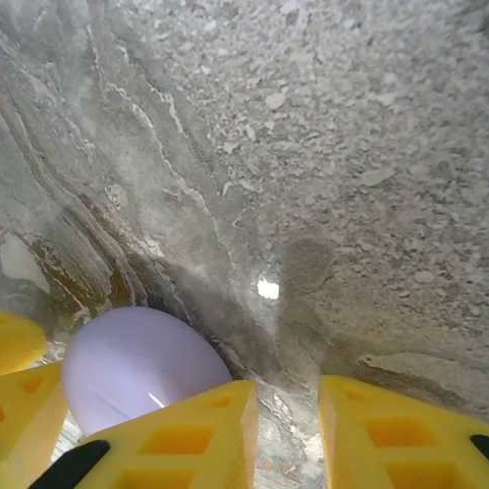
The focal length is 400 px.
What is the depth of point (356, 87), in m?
0.066
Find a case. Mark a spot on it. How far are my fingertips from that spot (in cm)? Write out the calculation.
Where the fingertips would meet: at (289, 395), depth ≈ 9.4 cm
Case: at (136, 372), depth ≈ 8.9 cm
Ahead = object depth − fingertip depth = 8.9 − 9.4 = -0.5 cm
Right of the fingertips ≈ -3.5 cm
Down from the fingertips ≈ -0.7 cm
Straight-line distance = √(ahead² + right² + down²) = √((-0.5)² + (-3.5)² + (-0.7)²) = 3.6 cm
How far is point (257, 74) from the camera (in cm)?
7.2
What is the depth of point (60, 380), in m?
0.104
